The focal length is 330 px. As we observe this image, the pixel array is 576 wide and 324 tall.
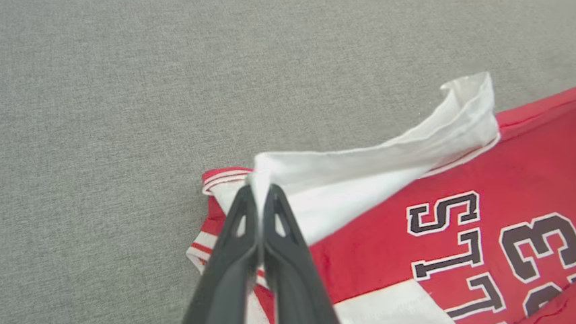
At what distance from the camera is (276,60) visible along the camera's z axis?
0.291 meters

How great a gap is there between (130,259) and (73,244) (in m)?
0.037

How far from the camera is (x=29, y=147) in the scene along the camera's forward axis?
20.4 cm

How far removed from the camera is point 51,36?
0.827 ft

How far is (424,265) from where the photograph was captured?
23.9 centimetres

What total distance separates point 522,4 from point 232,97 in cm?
41.7

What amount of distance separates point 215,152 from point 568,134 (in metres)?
0.332

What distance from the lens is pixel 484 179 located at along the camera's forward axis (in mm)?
283

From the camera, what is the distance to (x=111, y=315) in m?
0.176

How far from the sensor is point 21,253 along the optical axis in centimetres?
17.6

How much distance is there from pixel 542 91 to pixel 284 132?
0.931ft

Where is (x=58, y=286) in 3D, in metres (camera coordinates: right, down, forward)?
(-0.135, 0.074, 0.174)

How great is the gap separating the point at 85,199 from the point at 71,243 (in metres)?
0.029

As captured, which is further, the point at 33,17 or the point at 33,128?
the point at 33,17

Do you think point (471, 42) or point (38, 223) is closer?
point (38, 223)

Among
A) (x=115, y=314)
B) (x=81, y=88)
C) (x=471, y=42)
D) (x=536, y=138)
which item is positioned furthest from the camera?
(x=471, y=42)

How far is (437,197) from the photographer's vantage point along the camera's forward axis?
0.264 metres

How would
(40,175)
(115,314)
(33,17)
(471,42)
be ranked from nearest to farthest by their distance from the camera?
(115,314), (40,175), (33,17), (471,42)

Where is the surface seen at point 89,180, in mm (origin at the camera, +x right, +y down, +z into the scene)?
(-133, 12, 205)

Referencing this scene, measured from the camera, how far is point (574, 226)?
0.292 metres

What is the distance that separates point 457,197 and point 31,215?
0.993ft

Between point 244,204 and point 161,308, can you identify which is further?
point 161,308

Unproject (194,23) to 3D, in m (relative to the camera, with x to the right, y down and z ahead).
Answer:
(-0.085, -0.127, 0.294)
